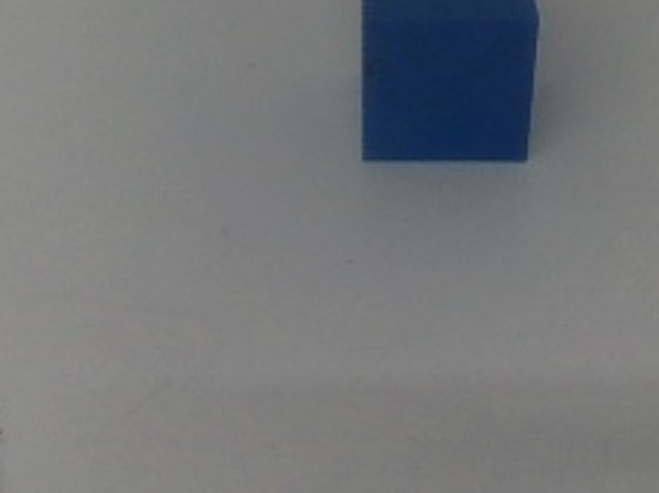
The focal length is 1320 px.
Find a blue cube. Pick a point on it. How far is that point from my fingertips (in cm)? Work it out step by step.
Where the fingertips would meet: at (405, 423), depth ≈ 11.9 cm
Blue cube: at (450, 51), depth ≈ 37.2 cm
Ahead = object depth − fingertip depth = 37.2 − 11.9 = 25.3 cm
Right of the fingertips ≈ 2.1 cm
Down from the fingertips ≈ -3.9 cm
Straight-line distance = √(ahead² + right² + down²) = √(25.3² + 2.1² + (-3.9)²) = 25.7 cm
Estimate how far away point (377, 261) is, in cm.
36.3
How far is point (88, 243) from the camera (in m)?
0.368
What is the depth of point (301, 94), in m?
0.432
